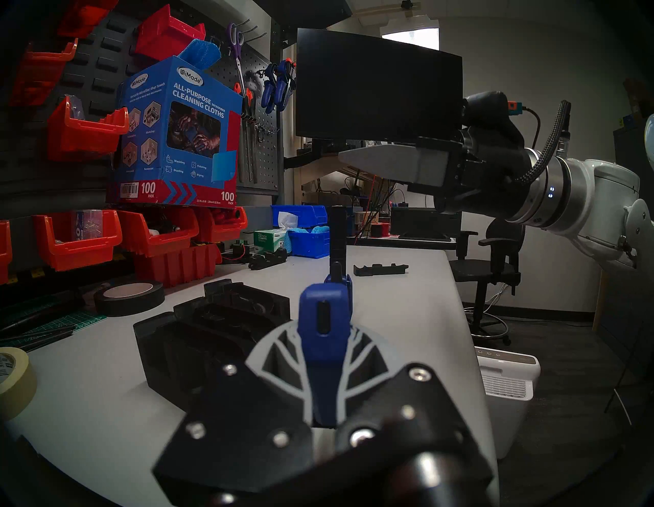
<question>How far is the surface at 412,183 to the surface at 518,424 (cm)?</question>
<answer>approximately 107.5 cm</answer>
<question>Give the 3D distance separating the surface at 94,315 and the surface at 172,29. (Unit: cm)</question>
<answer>approximately 53.5 cm</answer>
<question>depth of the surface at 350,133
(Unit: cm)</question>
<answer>approximately 78.5 cm</answer>
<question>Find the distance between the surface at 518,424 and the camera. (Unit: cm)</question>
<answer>approximately 73.3 cm</answer>
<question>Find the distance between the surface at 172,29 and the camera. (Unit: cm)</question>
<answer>approximately 37.2 cm</answer>
